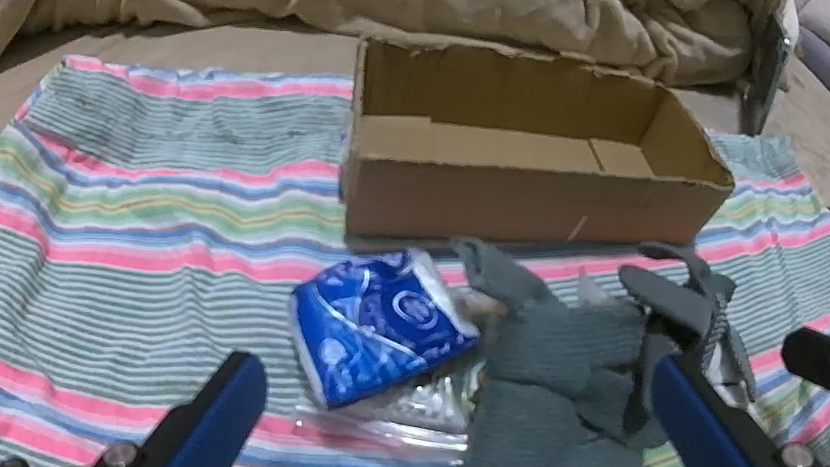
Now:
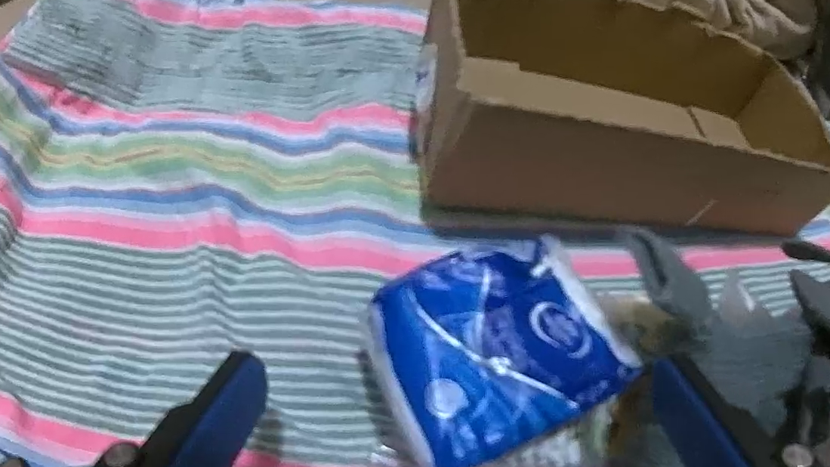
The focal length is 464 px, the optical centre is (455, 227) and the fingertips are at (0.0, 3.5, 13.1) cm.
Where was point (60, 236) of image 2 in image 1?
[79, 263]
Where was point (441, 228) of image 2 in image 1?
[359, 250]
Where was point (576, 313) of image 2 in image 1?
[428, 298]
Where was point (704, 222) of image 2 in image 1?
[589, 237]
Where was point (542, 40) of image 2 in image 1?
[450, 97]
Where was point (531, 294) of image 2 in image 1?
[395, 286]
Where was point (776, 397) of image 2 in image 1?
[611, 366]
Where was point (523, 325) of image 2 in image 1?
[387, 306]
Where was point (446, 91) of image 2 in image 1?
[350, 150]
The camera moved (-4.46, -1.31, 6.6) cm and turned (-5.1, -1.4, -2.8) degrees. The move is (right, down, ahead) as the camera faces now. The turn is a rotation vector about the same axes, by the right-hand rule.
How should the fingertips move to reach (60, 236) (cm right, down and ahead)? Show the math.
Same point in image 1: (79, 263)
Lens distortion: too large to triangulate
Depth ≈ 15.6 cm
Right of the camera ≈ -18.3 cm
Down from the camera ≈ 0.4 cm
From the fingertips = (right, down, depth) − fingertips = (-18.3, 0.4, 15.6) − (0.0, 3.5, 13.1) = (-18.3, -3.1, 2.5) cm
Is that point where the fingertips would close? no
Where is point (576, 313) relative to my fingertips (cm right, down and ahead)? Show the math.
Same point in image 1: (428, 298)
Lens distortion: small
Without the rotation = (428, 298) rotated by (5.1, 1.4, 2.8) degrees = (437, 255)
Parallax in x = 437 − 576 = -139 px
Pixels from centre = 437 − 455 = -18 px
Depth = (focal length × move right − pixels from centre × move ahead) / parallax = (464 × (-4.46) − (-18) × 6.6) / (-139) = (-2069.44 − (-118.8)) / (-139) = -1950.64 / (-139) = 14.0 cm
Right of the camera ≈ 3.8 cm
Down from the camera ≈ 2.7 cm
From the fingertips = (right, down, depth) − fingertips = (3.8, 2.7, 14.0) − (0.0, 3.5, 13.1) = (3.8, -0.8, 0.9) cm
Is that point where the fingertips would close? maybe
